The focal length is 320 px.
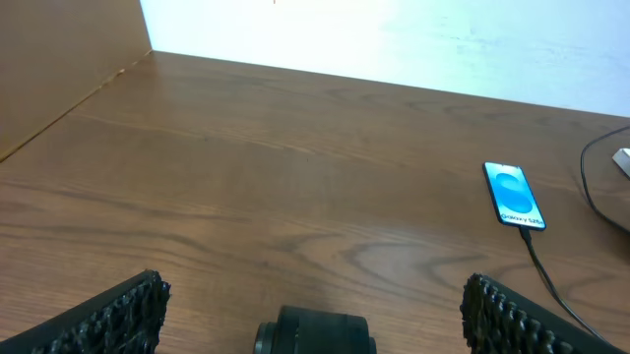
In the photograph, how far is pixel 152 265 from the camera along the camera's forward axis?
42.7 cm

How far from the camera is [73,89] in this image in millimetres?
658

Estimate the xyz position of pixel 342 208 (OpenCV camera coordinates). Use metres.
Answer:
(0.040, 0.052, 0.526)

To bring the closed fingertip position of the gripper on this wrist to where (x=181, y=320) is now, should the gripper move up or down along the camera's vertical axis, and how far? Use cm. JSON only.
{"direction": "down", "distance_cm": 13.7}

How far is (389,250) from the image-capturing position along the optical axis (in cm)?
47.4

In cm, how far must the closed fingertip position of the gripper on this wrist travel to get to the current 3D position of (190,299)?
36.3

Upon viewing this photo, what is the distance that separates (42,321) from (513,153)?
826 mm

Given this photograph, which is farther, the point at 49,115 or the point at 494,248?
the point at 49,115

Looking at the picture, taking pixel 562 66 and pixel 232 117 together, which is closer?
pixel 232 117

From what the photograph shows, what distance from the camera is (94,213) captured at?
1.567 ft

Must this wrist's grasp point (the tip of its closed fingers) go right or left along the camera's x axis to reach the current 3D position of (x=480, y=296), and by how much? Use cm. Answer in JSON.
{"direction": "right", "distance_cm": 4.8}

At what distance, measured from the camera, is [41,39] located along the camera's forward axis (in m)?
0.572

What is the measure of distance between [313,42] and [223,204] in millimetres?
513

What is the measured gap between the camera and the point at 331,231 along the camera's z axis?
0.491 m

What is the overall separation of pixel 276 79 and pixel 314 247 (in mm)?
521

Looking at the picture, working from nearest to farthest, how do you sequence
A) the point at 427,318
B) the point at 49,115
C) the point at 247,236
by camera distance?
the point at 427,318, the point at 247,236, the point at 49,115

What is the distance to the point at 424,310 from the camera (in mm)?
410

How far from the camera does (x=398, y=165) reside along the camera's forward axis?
0.617 m

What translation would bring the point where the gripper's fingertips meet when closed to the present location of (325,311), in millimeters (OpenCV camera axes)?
(11, 135, 306)

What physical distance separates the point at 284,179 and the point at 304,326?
1.185ft

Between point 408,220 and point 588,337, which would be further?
point 408,220

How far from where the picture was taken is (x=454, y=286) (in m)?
0.438

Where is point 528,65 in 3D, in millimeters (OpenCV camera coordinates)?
(522, -277, 784)

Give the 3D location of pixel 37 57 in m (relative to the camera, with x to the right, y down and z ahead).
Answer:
(-0.506, -0.217, 0.572)

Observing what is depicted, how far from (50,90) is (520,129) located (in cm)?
100.5

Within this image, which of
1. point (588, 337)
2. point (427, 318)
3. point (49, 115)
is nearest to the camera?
point (588, 337)

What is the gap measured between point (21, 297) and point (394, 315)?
1.499 ft
